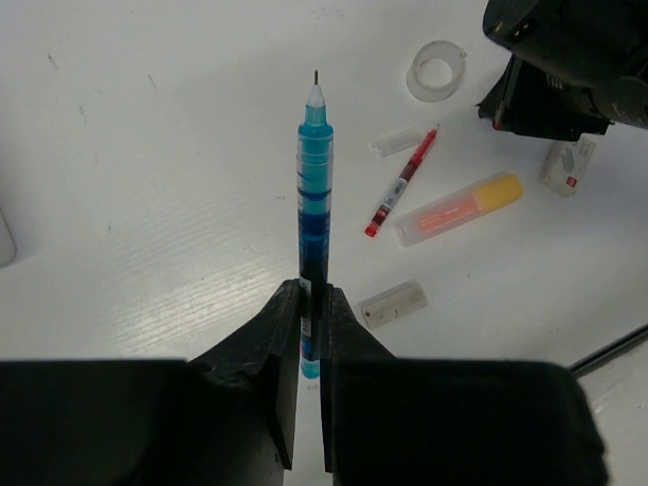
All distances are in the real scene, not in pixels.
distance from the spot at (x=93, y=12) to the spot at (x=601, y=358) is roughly 54.7 cm
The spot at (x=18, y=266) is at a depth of 33.3 cm.
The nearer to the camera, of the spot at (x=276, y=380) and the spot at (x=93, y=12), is the spot at (x=276, y=380).
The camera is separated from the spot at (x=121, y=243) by 34.3 cm.
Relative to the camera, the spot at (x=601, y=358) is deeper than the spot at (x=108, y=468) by 33.3 cm.
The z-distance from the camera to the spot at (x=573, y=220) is 37.8 cm.
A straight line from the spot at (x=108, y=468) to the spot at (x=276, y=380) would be 3.6 cm long.
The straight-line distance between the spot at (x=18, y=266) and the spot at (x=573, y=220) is 47.9 cm.
